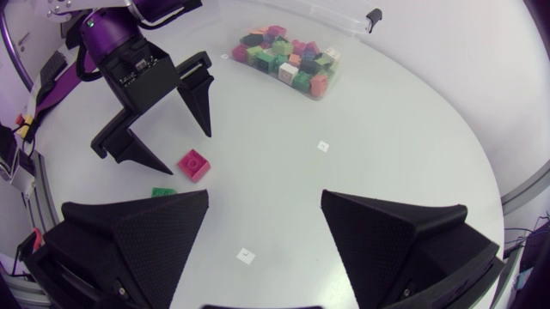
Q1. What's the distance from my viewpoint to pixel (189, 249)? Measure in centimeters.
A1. Roughly 8.8 cm.

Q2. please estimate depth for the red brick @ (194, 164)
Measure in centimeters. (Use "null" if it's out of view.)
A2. Roughly 25.2 cm.

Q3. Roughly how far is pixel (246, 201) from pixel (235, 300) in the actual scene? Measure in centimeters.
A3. Roughly 13.3 cm.

